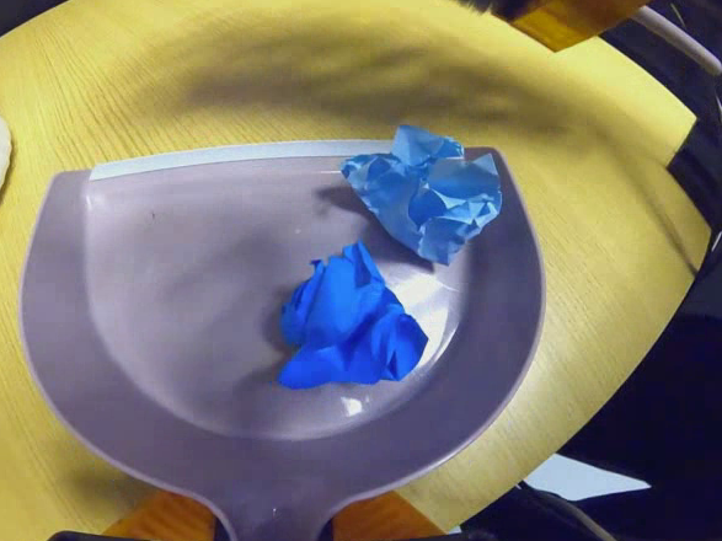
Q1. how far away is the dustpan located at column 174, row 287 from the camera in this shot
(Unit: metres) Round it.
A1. 0.14 meters.

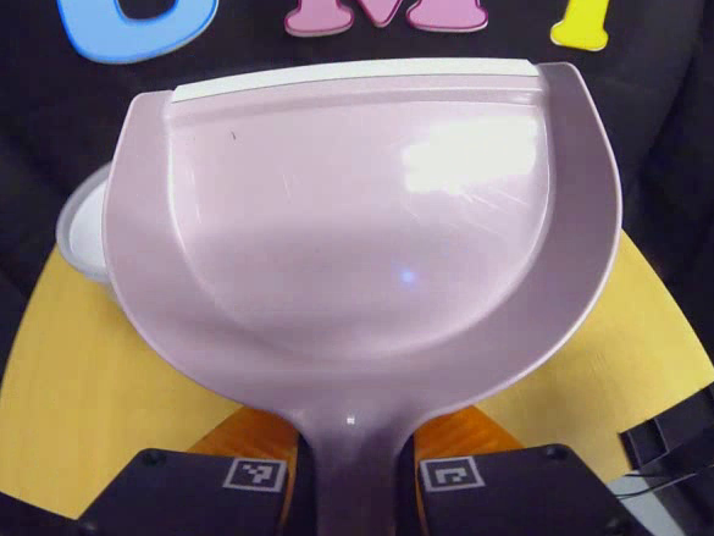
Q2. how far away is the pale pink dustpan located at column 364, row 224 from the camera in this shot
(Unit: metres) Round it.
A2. 0.13 meters.

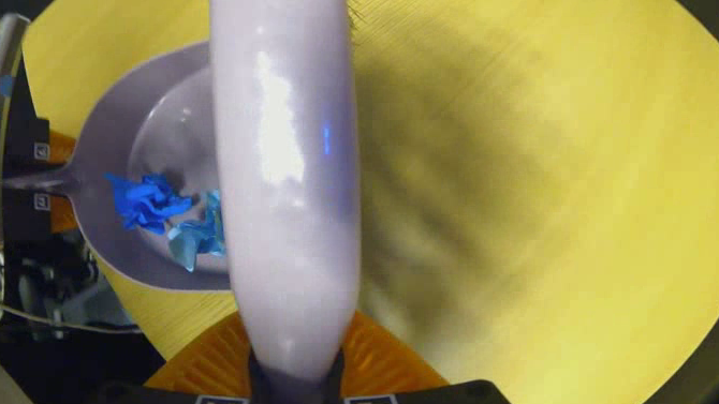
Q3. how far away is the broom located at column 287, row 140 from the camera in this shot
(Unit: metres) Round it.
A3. 0.07 meters.

